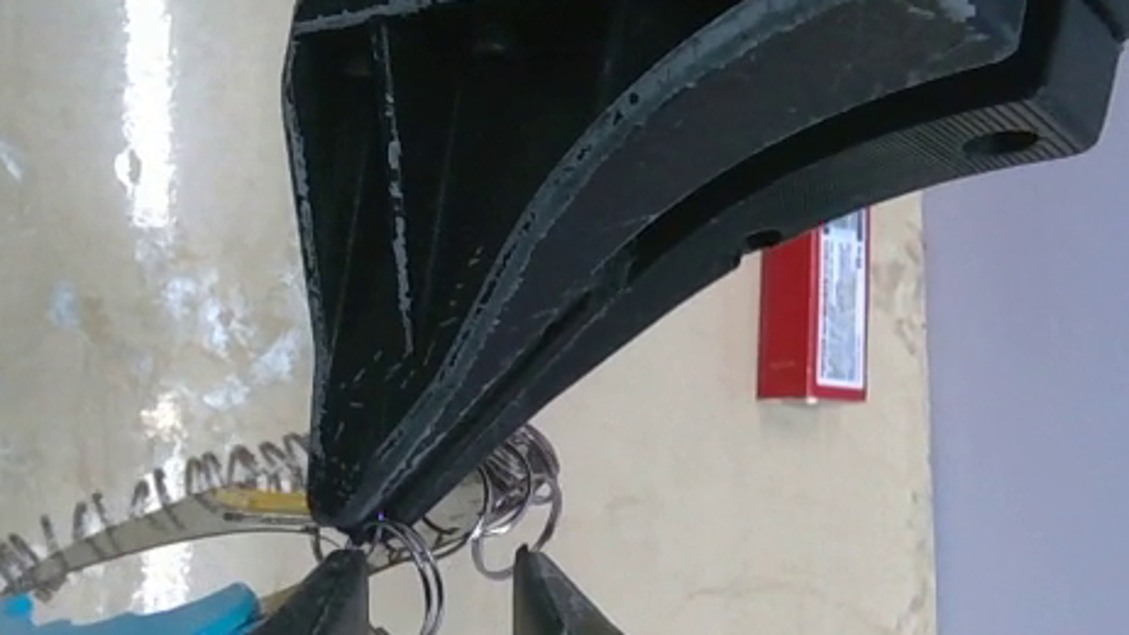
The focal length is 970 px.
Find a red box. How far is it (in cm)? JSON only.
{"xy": [814, 274], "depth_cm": 56.8}
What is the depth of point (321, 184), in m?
0.153
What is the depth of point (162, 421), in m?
0.449
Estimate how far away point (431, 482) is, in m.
0.155
